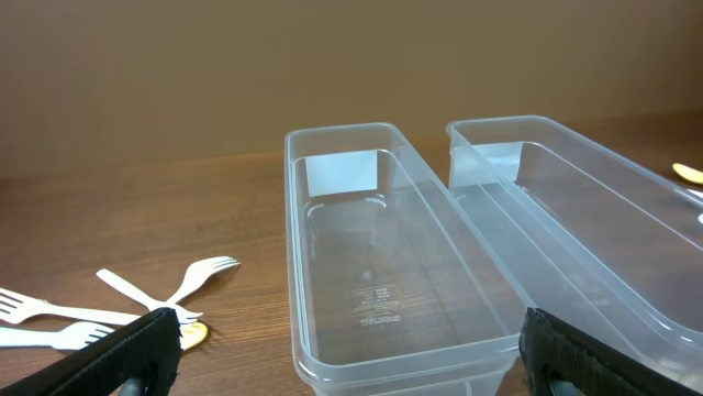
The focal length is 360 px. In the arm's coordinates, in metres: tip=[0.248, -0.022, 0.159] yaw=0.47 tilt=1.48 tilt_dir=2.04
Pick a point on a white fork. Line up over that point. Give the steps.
White fork: at (81, 333)
Going straight down, the gripper lands: below the image
Error right in the image ~ -0.225 m
Error up in the image ~ 0.124 m
Image right, in the arm's axes = (cos(yaw), sin(yaw)) = (cos(0.47), sin(0.47)) = (0.892, 0.453)
Image up, in the arm's axes = (-sin(yaw), cos(yaw)) = (-0.453, 0.892)
Move = error right * image right + error up * image up = -0.225 * (0.892, 0.453) + 0.124 * (-0.453, 0.892) = (-0.257, 0.009) m
Target = tip + move = (0.248, -0.022) + (-0.257, 0.009) = (-0.009, -0.013) m
Length of the move = sqrt((-0.257)**2 + 0.009**2) = 0.257 m
Lined up already (within 0.02 m)? 0.257 >= 0.02, so no
